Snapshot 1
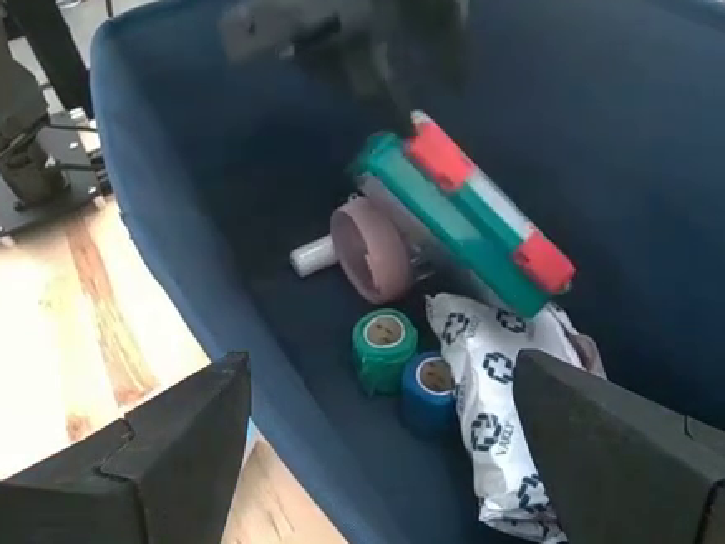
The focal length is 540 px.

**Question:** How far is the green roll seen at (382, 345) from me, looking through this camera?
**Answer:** 40.0cm

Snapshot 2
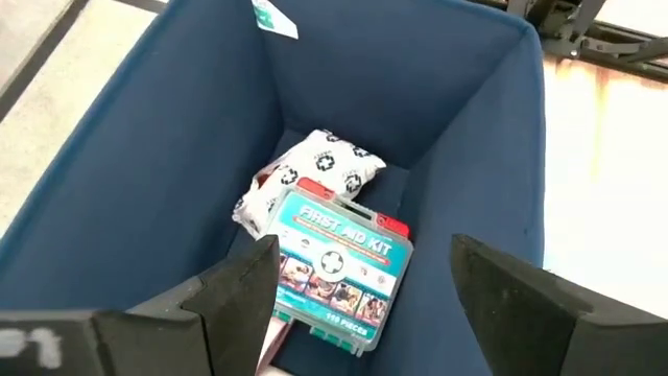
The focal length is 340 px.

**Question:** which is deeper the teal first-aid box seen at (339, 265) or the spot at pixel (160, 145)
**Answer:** The teal first-aid box seen at (339, 265)

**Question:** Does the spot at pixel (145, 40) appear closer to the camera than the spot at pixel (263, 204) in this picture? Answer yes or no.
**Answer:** Yes

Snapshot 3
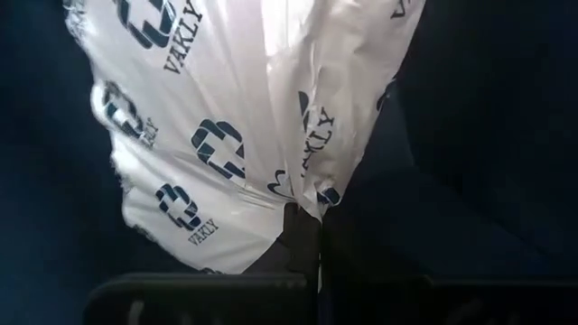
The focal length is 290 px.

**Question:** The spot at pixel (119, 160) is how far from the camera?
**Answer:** 14.5cm

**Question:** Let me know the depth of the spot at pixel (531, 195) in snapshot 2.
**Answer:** 20.9cm

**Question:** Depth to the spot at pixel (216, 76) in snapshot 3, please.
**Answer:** 11.7cm

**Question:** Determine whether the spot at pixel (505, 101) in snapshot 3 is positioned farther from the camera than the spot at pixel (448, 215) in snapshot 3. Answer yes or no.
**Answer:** No

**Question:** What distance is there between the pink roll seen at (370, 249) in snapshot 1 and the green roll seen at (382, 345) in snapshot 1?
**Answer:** 7.2cm

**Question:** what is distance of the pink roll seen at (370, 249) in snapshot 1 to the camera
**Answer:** 41.1cm

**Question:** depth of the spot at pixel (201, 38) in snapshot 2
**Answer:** 28.0cm

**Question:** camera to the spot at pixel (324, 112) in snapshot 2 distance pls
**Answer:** 42.6cm

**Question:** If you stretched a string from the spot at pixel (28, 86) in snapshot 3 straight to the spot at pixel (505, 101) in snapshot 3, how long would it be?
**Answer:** 23.8cm

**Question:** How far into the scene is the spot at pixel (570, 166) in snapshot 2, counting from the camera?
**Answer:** 49.7cm

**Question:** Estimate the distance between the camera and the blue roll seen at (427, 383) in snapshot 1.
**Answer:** 37.9cm

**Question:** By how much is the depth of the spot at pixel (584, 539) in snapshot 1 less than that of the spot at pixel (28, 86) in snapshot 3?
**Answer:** 7.6cm

